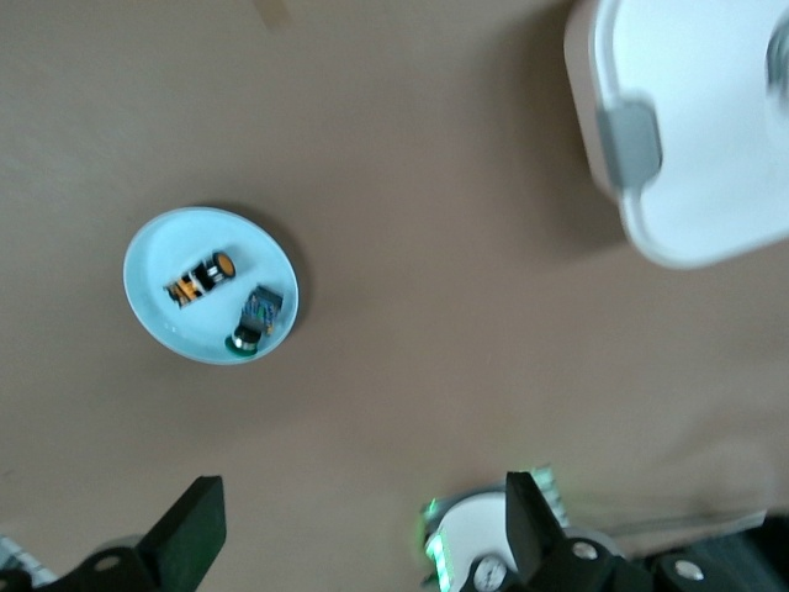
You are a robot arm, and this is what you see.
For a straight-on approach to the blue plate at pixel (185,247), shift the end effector nine inches left and four inches up.
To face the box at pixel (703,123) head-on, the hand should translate nine inches right and seven inches up.
